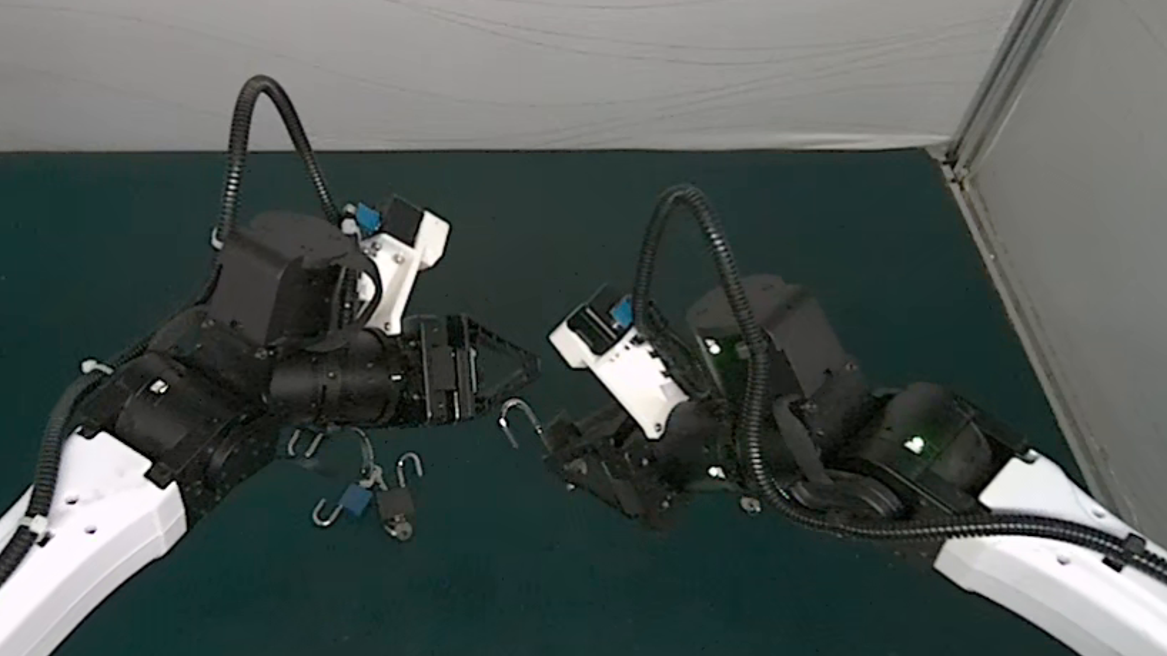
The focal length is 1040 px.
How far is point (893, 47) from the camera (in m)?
1.180
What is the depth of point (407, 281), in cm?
65.9
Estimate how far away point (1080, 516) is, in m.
0.490
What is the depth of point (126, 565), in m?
0.501
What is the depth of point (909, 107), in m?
1.234
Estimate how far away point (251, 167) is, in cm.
55.8
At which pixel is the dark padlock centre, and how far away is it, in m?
(398, 521), 0.942 m
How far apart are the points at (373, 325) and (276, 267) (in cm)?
11.2
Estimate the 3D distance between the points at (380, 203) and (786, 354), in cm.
26.7
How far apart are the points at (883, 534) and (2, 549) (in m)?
0.415
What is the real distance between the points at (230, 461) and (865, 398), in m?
0.344
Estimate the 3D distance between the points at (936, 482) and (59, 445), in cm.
42.6
